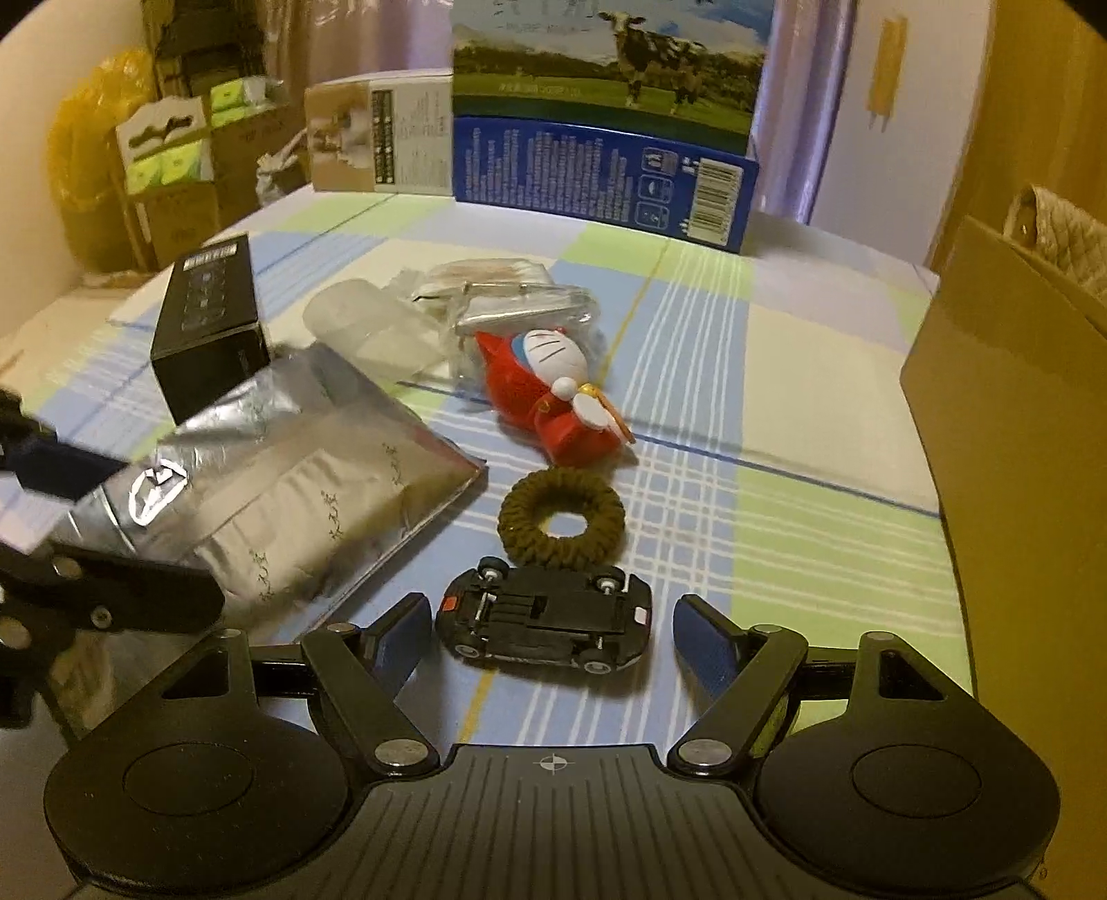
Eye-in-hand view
**Question:** Is a left pan the correct fix for the cardboard box @ <378, 132> being off-centre?
**Answer:** Yes.

**Question:** To push the black box @ <209, 342> off the farther of the photo's left and right edges, which side of it do I poke, right or left?
**Answer:** Left.

**Question:** If the length of the cardboard box @ <378, 132> is found by multiplying the length of the red toy by some factor, would a factor bigger than 1 be wrong?
**Answer:** No.

